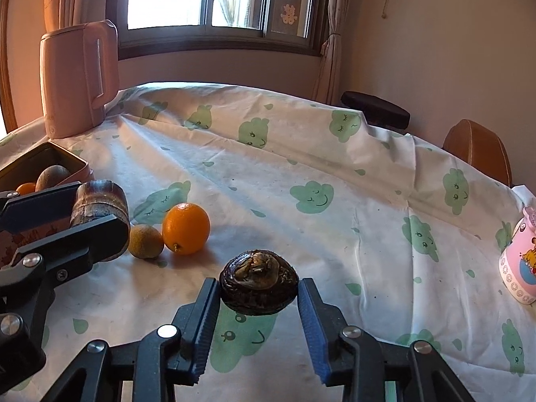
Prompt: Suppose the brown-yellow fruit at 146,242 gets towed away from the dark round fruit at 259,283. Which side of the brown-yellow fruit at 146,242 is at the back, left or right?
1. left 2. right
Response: 2.

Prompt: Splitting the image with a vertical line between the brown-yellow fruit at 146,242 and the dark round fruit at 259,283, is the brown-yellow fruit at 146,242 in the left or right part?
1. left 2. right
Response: 1.

